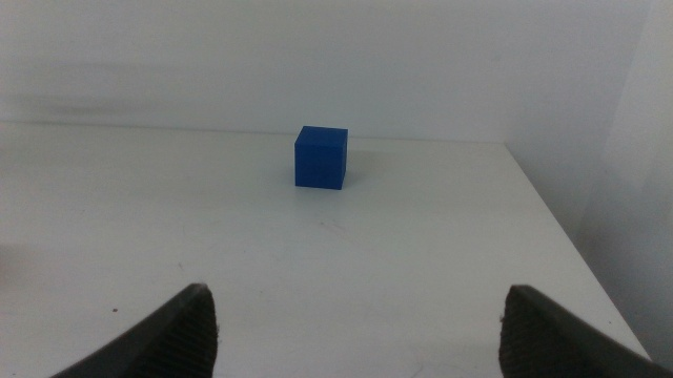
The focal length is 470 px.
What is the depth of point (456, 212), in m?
0.480
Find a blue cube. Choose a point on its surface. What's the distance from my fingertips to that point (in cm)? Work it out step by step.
Where the fingertips would meet: pixel (363, 314), depth ≈ 11.9 cm
Blue cube: pixel (321, 142), depth ≈ 48.7 cm
Forward = object depth − fingertip depth = 48.7 − 11.9 = 36.8 cm
Right of the fingertips ≈ -2.3 cm
Down from the fingertips ≈ -7.9 cm
Distance = √(forward² + right² + down²) = √(36.8² + (-2.3)² + (-7.9)²) = 37.7 cm
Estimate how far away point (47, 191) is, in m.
0.477
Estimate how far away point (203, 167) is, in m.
0.542
